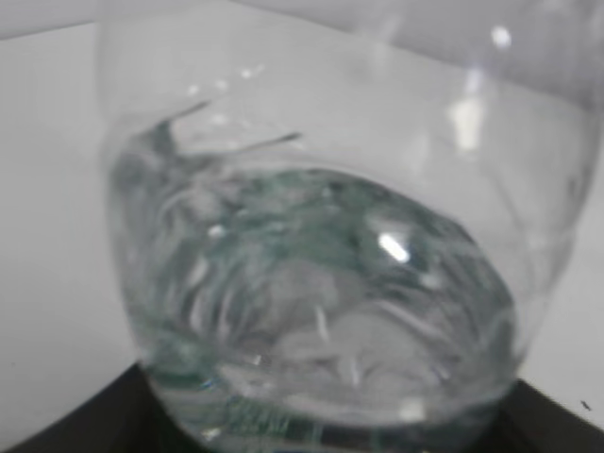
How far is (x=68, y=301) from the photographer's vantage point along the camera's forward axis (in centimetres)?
17.0

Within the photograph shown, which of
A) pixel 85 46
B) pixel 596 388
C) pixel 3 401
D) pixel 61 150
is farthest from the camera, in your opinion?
pixel 85 46

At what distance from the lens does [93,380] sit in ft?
0.48

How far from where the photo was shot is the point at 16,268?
17.6 centimetres

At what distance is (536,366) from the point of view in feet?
0.64

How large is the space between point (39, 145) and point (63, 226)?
0.07 meters

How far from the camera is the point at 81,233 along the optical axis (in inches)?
7.88

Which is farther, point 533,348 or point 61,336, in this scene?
point 533,348

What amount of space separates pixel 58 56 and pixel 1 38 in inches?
1.65

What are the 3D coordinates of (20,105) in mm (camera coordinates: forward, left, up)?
(274, 165, 62)

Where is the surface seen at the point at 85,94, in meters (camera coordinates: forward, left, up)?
(0.305, 0.141, 0.076)

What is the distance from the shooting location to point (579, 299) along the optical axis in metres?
0.24

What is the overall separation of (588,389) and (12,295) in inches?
8.87

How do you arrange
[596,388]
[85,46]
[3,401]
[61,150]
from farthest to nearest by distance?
[85,46], [61,150], [596,388], [3,401]

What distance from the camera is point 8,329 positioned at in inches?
6.09

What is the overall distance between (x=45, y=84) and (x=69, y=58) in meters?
0.05

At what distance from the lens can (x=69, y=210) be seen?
21.0 centimetres

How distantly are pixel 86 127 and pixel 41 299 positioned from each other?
135mm

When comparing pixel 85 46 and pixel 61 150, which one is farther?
pixel 85 46

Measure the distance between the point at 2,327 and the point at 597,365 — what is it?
235 millimetres

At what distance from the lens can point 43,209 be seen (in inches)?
8.13

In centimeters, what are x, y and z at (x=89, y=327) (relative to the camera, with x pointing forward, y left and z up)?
(16.3, 7.4, -4.1)

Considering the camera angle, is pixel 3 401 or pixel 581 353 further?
pixel 581 353
